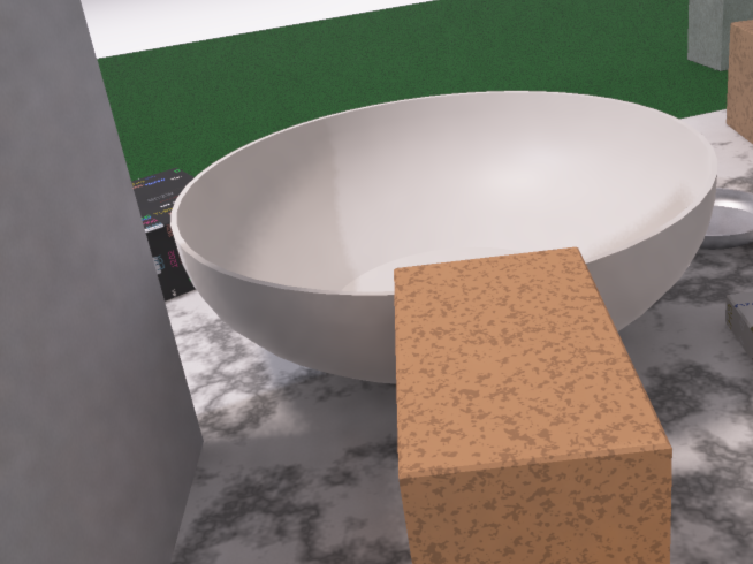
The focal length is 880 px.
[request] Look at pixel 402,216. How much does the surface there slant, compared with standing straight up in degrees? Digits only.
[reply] 55
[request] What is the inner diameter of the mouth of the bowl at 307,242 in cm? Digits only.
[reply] 21.5
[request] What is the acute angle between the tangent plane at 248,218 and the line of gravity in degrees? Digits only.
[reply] 31
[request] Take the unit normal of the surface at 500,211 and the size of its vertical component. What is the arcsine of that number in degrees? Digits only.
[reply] 55
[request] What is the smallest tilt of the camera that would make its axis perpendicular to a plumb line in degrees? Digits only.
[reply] 27
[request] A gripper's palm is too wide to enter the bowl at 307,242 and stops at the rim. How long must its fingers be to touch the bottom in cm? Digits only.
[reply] 6.4
